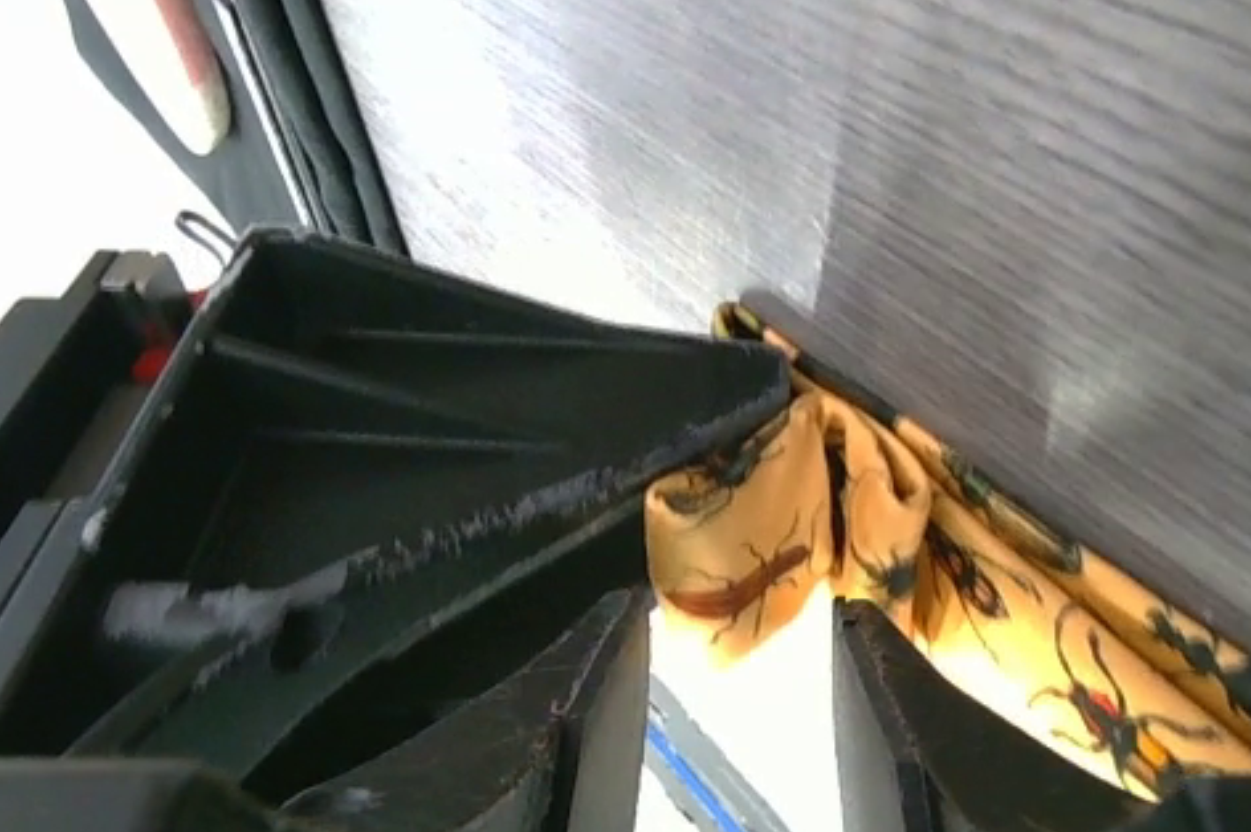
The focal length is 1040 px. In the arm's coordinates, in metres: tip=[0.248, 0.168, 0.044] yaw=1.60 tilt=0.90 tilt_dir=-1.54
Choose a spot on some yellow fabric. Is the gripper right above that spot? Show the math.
Yellow fabric: pixel (846, 499)
Spot straight below the gripper: (843, 545)
Offset right in the picture ≈ -0.004 m
Offset up in the picture ≈ 0.005 m
Picture right, in the arm's axes = (cos(yaw), sin(yaw)) = (cos(1.60), sin(1.60)) = (-0.029, 1.000)
Picture up, in the arm's axes = (-sin(yaw), cos(yaw)) = (-1.000, -0.029)
Move = offset right × picture right + offset up × picture up = -0.004 × (-0.029, 1.000) + 0.005 × (-1.000, -0.029) = (-0.005, -0.004) m
New position = tip + move = (0.248, 0.168) + (-0.005, -0.004) = (0.243, 0.164) m
Length of the move = √((-0.005)² + (-0.004)²) = 0.006 m
Lined up (within 0.02 m)? 0.006 < 0.02, so yes
